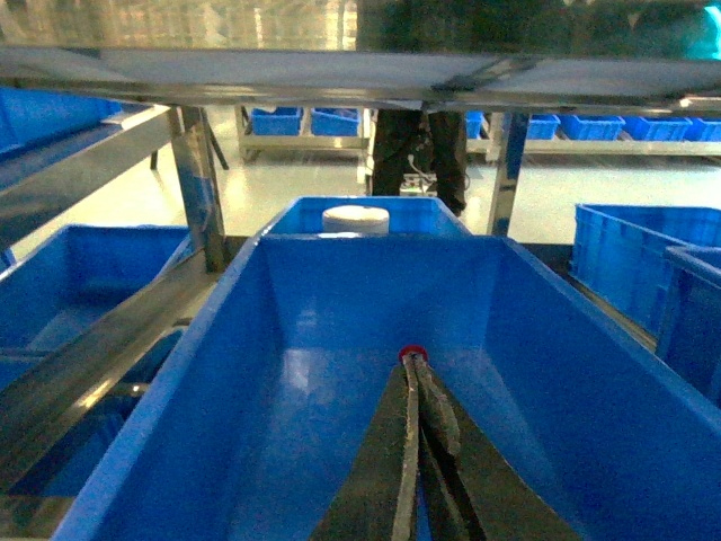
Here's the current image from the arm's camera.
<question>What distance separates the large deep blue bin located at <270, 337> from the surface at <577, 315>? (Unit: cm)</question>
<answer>37.3</answer>
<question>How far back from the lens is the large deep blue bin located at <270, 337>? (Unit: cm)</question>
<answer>60.4</answer>
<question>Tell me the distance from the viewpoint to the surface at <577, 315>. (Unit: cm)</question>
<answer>41.9</answer>
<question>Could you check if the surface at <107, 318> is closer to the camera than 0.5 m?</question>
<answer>Nope</answer>
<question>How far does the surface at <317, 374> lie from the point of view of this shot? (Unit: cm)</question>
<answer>60.7</answer>
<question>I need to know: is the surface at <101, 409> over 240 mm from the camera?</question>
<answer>Yep</answer>
